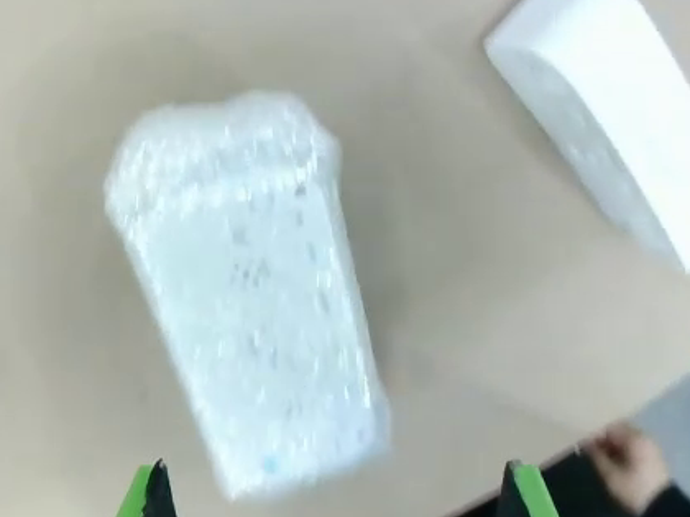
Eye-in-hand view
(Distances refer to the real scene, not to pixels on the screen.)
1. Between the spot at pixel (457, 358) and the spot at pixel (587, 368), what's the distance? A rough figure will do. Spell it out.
Nine centimetres
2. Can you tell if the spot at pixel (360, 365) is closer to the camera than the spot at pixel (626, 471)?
Yes
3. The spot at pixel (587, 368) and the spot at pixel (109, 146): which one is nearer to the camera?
The spot at pixel (109, 146)
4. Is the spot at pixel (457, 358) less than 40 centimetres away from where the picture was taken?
Yes
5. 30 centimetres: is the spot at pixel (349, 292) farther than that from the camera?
No
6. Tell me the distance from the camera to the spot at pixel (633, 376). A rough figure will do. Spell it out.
Thirty-five centimetres
